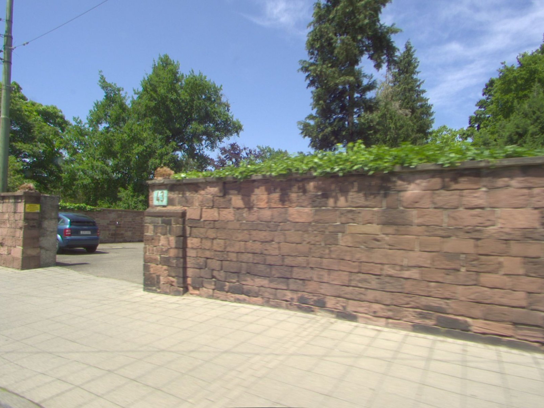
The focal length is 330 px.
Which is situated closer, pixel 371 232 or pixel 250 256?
pixel 371 232

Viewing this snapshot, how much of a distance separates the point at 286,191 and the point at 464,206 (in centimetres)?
235

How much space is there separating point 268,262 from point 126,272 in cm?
518

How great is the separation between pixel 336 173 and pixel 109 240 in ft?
57.4

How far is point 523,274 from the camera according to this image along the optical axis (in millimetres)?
3584

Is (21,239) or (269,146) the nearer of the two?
(21,239)

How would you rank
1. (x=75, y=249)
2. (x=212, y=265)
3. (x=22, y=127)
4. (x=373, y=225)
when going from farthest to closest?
1. (x=22, y=127)
2. (x=75, y=249)
3. (x=212, y=265)
4. (x=373, y=225)

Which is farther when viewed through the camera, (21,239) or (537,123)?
(537,123)

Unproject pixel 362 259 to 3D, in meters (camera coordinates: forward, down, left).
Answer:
(4.43, 0.71, -1.20)

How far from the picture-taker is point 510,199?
368cm

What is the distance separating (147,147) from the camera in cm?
2887

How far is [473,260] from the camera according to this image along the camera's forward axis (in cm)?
381

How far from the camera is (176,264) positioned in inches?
237

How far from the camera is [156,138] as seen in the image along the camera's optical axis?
34.8 metres

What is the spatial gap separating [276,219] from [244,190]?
2.45 ft

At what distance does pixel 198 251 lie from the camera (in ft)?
19.5

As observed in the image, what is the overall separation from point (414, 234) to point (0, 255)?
1054 centimetres

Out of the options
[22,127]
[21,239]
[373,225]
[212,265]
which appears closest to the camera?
[373,225]

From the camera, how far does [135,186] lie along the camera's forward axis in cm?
2954

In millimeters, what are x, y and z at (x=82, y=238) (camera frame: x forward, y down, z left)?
(12583, 1259, 7246)

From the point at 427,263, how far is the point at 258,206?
8.27ft

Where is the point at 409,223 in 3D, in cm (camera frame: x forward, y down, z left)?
(418, 23, -171)

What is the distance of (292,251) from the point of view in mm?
4981
